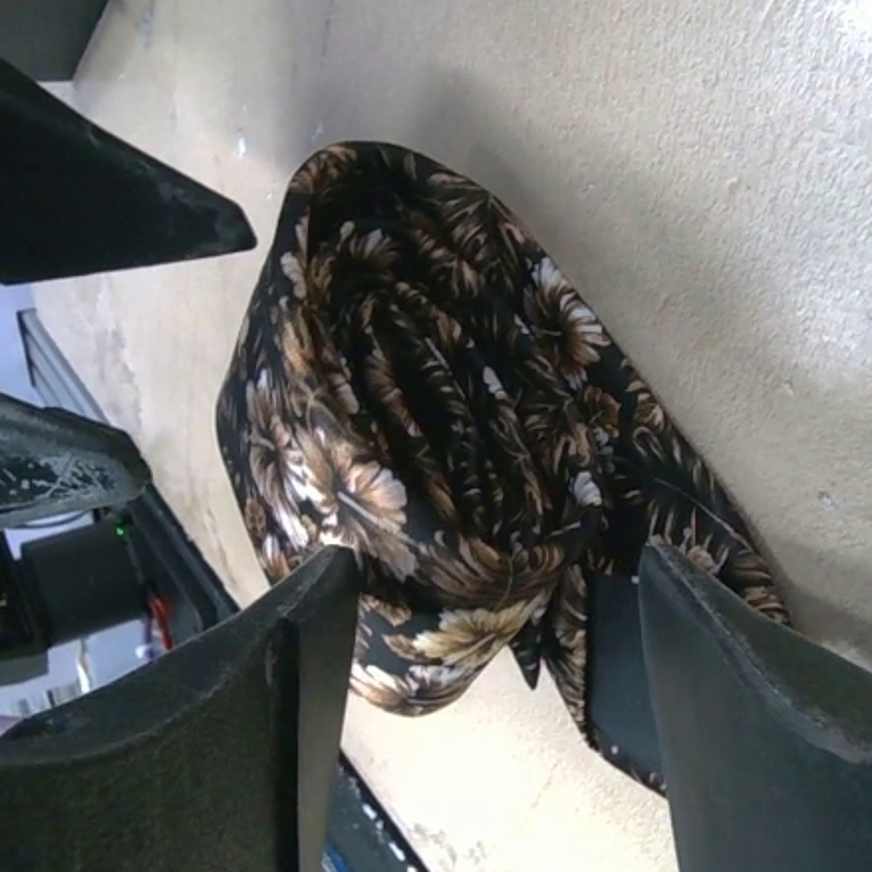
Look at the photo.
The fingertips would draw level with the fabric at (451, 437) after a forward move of 1.7 centimetres.
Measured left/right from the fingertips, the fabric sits 0.8 centimetres left.
